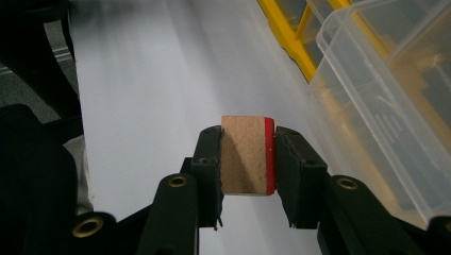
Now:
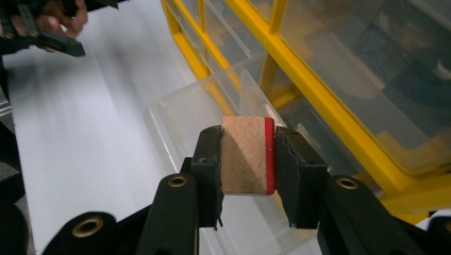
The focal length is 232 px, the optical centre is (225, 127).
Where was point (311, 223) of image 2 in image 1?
on the gripper
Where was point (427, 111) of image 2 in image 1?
out of view
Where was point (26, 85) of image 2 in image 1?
[89, 21]
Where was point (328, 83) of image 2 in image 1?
out of view
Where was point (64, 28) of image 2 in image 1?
out of view
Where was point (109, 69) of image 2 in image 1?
[178, 15]
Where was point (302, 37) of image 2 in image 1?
out of view
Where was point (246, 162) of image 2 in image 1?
moved
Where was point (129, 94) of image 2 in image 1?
[200, 44]
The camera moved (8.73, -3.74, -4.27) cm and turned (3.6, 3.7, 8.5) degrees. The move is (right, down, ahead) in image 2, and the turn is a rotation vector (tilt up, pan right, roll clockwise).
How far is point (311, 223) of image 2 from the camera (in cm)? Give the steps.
Same point in image 1: it moves with the camera, so can't triangulate
Estimated depth ≈ 7.2 cm
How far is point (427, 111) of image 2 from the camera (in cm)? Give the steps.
Same point in image 1: out of view, so can't triangulate
Estimated depth ≈ 9.5 cm
